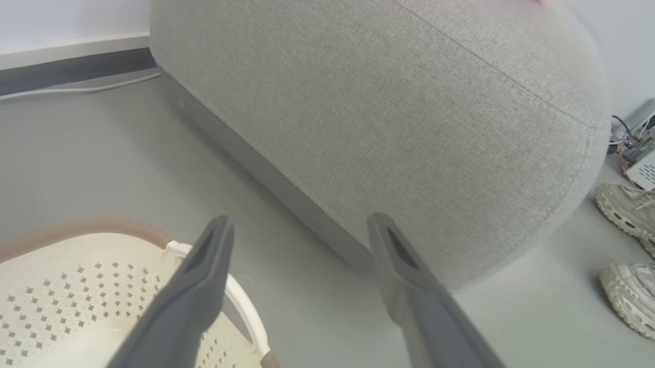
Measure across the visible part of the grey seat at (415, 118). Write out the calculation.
True span ≈ 53.7 cm
Opposite edges: (150, 19), (593, 184)
Span in the image = √((593 − 150)² + (184 − 19)²) = 473 px
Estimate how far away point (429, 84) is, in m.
0.280
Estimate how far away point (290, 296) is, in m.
0.437
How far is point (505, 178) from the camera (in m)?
0.275
